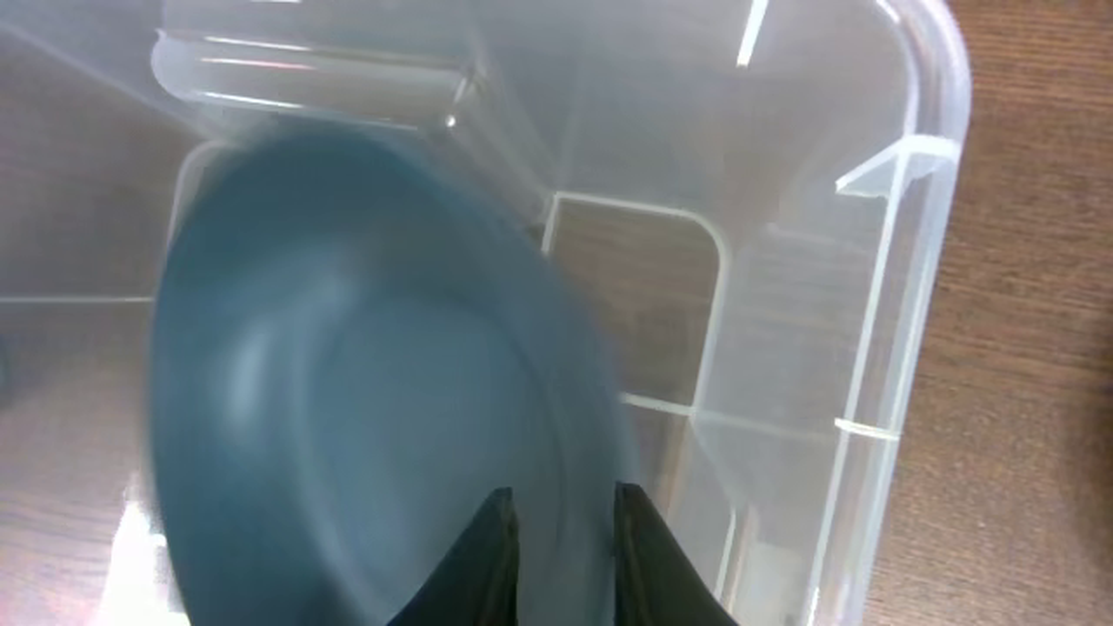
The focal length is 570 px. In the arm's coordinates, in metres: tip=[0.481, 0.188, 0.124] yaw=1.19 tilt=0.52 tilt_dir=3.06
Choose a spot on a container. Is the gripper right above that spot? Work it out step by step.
Container: at (713, 139)
Going straight down, the gripper lands at: (608, 421)
Offset right in the picture: about 0.041 m
Offset up in the picture: about 0.109 m
Picture right, in the arm's axes = (cos(yaw), sin(yaw)) = (cos(1.19), sin(1.19)) = (0.372, 0.928)
Picture up, in the arm's axes = (-sin(yaw), cos(yaw)) = (-0.928, 0.372)
Move = offset right * picture right + offset up * picture up = 0.041 * (0.372, 0.928) + 0.109 * (-0.928, 0.372) = (-0.086, 0.079) m
New position = tip + move = (0.481, 0.188) + (-0.086, 0.079) = (0.395, 0.267) m
Length of the move = sqrt((-0.086)^2 + 0.079^2) = 0.117 m
Lined up (within 0.02 m)? 0.117 >= 0.02, so no
